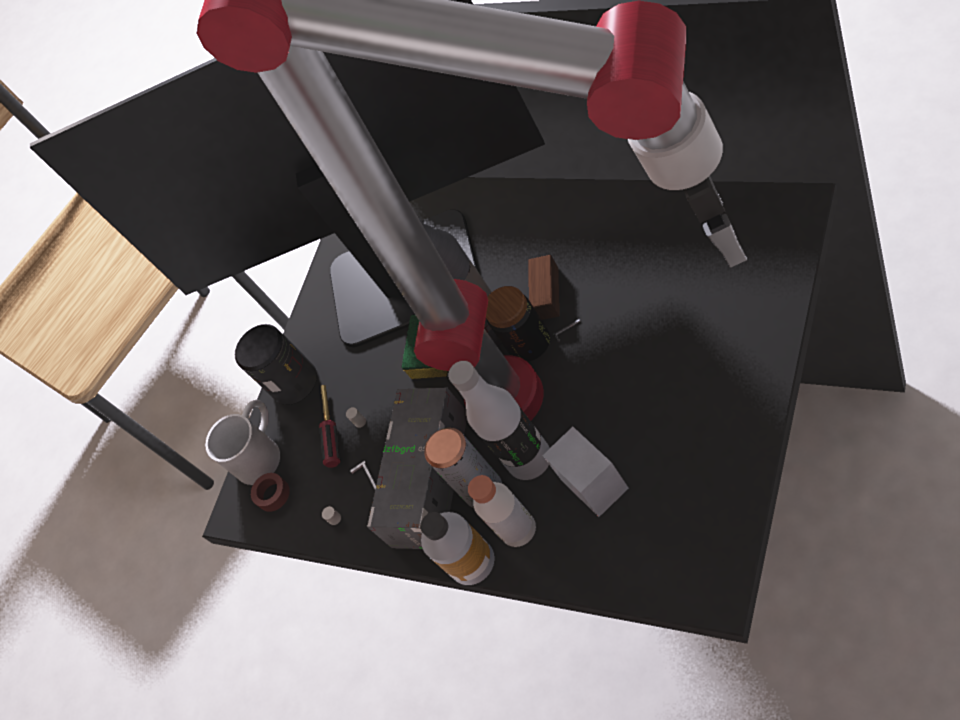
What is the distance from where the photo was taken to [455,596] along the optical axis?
2.382 m

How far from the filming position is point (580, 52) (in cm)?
100.1

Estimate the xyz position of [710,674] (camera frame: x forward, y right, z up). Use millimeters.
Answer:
(2130, 397, -542)

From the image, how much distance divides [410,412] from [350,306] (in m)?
0.274

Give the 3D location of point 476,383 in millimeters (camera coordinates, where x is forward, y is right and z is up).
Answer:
(1390, -4, -26)

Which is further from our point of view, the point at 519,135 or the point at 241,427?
the point at 241,427

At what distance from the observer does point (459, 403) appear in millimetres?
1612

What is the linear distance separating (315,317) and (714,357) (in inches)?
23.83

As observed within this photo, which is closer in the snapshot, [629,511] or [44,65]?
[629,511]

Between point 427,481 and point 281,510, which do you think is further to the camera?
point 281,510

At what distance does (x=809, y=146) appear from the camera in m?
1.699

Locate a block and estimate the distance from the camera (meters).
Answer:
(544, 286), 1.649 meters

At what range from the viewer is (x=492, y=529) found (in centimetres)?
148.3

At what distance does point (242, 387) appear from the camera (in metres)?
2.843

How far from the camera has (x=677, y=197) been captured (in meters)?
1.684

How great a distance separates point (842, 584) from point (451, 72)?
1417 millimetres

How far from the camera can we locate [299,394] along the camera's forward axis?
1.736 meters

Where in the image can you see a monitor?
(259,187)

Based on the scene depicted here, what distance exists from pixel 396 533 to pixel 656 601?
0.330 meters
